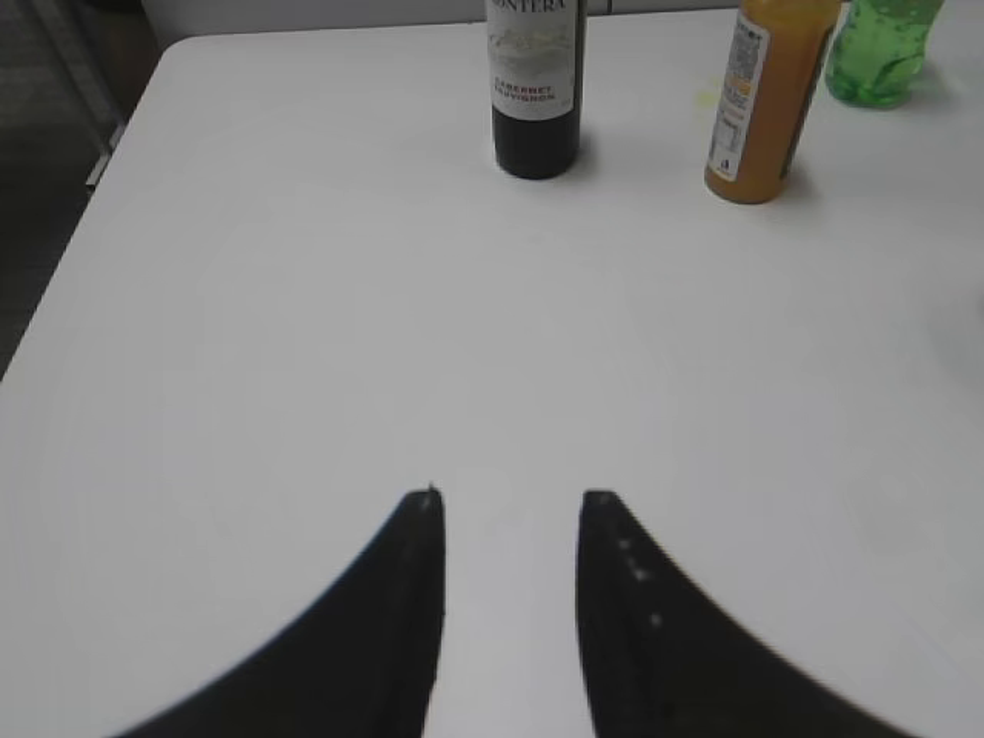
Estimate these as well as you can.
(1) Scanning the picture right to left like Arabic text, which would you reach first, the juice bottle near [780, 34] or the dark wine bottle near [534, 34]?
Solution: the juice bottle
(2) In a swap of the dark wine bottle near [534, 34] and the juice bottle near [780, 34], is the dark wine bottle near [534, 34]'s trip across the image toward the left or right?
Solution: right
